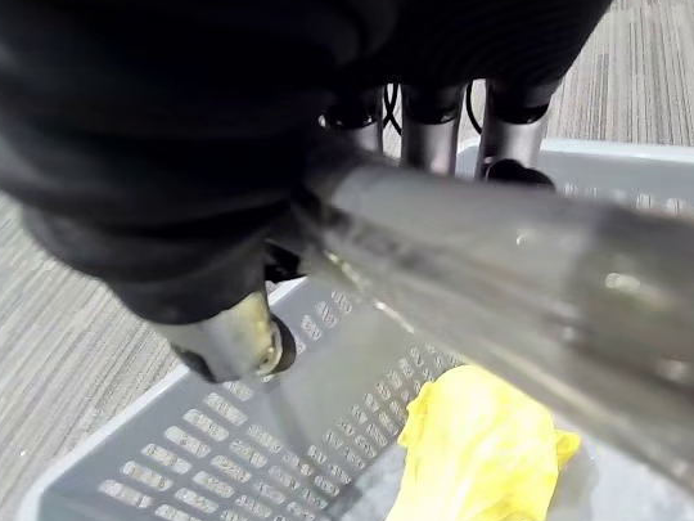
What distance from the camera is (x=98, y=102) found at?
0.147ft

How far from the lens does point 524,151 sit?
121 mm

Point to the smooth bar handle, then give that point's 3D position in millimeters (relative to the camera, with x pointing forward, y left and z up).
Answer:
[578,296], at (48, -30, -5)

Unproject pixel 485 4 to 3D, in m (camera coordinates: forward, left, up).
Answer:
(0.065, -0.022, 0.041)

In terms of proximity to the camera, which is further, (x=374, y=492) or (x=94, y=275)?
(x=374, y=492)

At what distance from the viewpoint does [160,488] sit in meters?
0.212

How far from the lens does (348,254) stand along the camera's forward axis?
74 mm

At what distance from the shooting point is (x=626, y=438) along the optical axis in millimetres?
50

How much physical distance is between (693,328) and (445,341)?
3.5cm

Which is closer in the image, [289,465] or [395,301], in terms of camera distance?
[395,301]

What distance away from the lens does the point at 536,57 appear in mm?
80

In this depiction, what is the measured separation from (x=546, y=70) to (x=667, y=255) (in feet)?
0.193

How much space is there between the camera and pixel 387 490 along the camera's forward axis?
27.9 centimetres

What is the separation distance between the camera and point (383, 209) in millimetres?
68

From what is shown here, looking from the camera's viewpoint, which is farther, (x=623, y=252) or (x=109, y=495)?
(x=109, y=495)

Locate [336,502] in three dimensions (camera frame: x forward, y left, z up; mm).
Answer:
(282, 8, -181)

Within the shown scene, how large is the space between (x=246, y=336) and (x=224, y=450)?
0.567 feet

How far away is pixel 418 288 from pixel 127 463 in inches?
7.89
